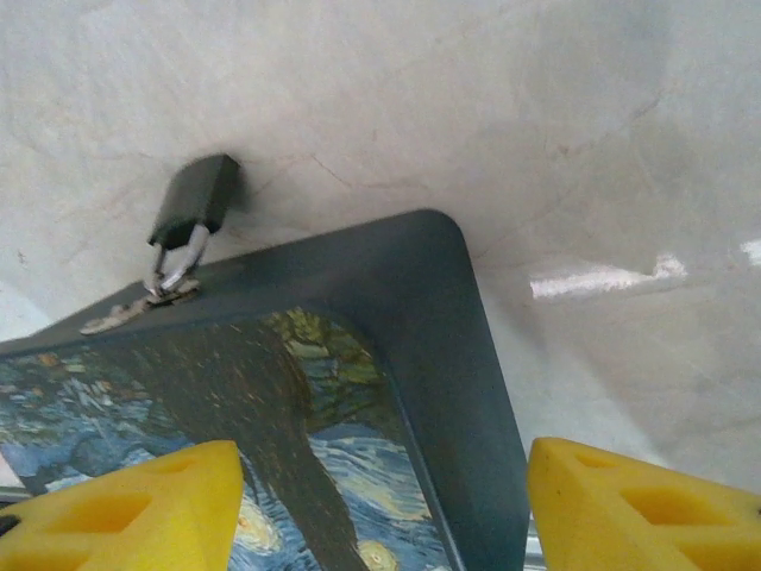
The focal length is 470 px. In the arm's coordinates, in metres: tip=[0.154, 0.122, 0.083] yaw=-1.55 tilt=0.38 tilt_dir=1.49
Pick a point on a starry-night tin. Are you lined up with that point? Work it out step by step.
Starry-night tin: pixel (440, 309)
Spot straight below the gripper: (386, 456)
Gap right in the picture: about 0.002 m
Gap up in the picture: about 0.019 m
Picture right, in the arm's axes = (cos(yaw), sin(yaw)) = (cos(-1.55), sin(-1.55)) = (0.021, -1.000)
Picture up, in the arm's axes = (-sin(yaw), cos(yaw)) = (1.000, 0.021)
Move = gap right * picture right + gap up * picture up = 0.002 * (0.021, -1.000) + 0.019 * (1.000, 0.021) = (0.019, -0.002) m
Target = tip + move = (0.154, 0.122) + (0.019, -0.002) = (0.173, 0.120) m
Length of the move = sqrt(0.019^2 + (-0.002)^2) = 0.019 m
Lined up (within 0.02 m)? 0.019 < 0.02, so yes
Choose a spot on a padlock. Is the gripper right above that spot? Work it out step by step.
Padlock: pixel (196, 200)
Spot straight below the gripper: (386, 456)
Gap right in the picture: about -0.084 m
Gap up in the picture: about 0.035 m
Picture right, in the arm's axes = (cos(yaw), sin(yaw)) = (cos(-1.55), sin(-1.55)) = (0.021, -1.000)
Picture up, in the arm's axes = (-sin(yaw), cos(yaw)) = (1.000, 0.021)
Move = gap right * picture right + gap up * picture up = -0.084 * (0.021, -1.000) + 0.035 * (1.000, 0.021) = (0.033, 0.085) m
Target = tip + move = (0.154, 0.122) + (0.033, 0.085) = (0.187, 0.207) m
Length of the move = sqrt(0.033^2 + 0.085^2) = 0.091 m
Lined up (within 0.02 m)? 0.091 >= 0.02, so no
